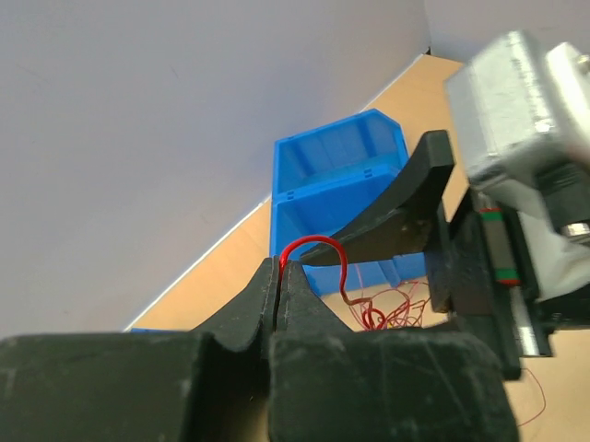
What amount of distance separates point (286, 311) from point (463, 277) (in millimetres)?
103

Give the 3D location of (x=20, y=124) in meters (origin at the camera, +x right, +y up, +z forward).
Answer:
(-0.372, 0.136, 0.479)

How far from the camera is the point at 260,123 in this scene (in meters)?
0.700

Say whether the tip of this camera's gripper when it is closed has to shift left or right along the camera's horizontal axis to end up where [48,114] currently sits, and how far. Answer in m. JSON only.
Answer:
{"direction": "left", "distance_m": 0.337}

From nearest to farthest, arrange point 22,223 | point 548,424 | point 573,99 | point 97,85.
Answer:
1. point 573,99
2. point 548,424
3. point 97,85
4. point 22,223

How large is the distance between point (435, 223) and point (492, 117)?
4.17 inches

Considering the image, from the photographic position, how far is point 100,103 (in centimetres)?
52.2

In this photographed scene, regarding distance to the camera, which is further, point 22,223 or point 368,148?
point 368,148

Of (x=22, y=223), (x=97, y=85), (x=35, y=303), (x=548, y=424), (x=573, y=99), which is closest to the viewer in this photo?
(x=573, y=99)

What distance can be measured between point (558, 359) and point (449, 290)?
14.82 inches

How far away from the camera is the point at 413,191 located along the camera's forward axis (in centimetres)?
16.9

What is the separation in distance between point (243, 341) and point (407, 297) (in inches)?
20.75

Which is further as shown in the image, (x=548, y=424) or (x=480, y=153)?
(x=548, y=424)

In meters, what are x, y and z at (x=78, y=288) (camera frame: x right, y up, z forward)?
(-0.401, -0.114, 0.655)

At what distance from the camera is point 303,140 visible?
69.7cm

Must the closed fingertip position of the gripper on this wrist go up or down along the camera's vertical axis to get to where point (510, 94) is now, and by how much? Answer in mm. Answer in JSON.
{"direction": "up", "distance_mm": 50}

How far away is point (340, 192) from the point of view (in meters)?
0.596

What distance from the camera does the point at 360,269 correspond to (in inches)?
20.89

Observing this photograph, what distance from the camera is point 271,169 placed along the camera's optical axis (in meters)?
0.776

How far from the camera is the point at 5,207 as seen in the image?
520 millimetres

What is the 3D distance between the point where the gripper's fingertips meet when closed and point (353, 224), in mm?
72

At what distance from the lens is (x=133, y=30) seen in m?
0.498

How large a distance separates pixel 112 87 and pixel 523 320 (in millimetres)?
576

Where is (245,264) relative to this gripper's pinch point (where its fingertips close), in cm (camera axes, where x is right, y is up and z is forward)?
(-9.8, -6.1, 57.1)

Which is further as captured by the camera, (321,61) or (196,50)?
(321,61)

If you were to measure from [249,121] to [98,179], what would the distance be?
28.1cm

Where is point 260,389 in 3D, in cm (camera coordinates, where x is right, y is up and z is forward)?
(-0.7, -2.8, 6.3)
